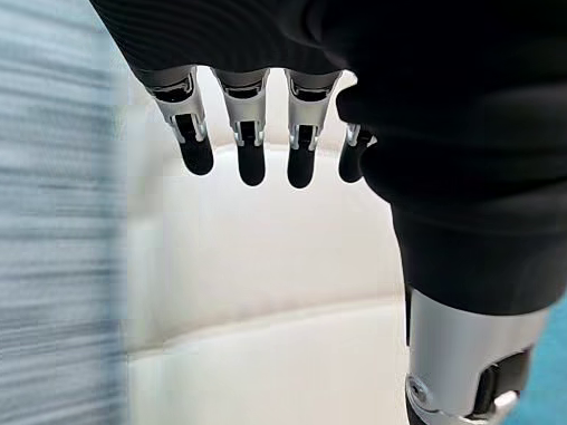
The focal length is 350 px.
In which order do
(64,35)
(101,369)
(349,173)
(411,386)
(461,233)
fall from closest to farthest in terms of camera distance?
(461,233)
(411,386)
(349,173)
(101,369)
(64,35)

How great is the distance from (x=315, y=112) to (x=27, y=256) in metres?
0.505

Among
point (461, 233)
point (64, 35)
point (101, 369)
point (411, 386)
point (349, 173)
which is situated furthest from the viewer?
point (64, 35)

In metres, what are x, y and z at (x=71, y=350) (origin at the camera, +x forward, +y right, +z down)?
(0.461, -0.291, 0.191)

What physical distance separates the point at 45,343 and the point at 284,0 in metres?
0.544

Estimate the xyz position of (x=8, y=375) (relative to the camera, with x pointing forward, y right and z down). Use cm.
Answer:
(41.6, -34.7, 20.5)

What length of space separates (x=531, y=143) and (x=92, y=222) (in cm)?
59.6

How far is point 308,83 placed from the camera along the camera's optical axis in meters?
0.134

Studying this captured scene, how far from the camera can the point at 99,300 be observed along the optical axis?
1.650 ft

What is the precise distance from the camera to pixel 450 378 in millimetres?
68

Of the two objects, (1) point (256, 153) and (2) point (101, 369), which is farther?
(2) point (101, 369)

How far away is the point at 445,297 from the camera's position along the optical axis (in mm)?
62

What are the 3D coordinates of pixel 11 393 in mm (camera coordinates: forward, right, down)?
(411, -341, 226)

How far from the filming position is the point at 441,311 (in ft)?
0.209

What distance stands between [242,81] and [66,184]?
0.530m

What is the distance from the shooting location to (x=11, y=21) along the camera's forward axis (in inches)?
23.92

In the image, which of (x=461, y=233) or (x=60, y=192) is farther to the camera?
(x=60, y=192)

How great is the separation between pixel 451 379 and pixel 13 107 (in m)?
0.692

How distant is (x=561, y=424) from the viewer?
0.295m

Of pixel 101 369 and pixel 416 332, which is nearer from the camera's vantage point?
pixel 416 332

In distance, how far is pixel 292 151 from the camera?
0.178 m

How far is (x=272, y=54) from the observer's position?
0.273 ft

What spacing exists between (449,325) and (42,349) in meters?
0.543
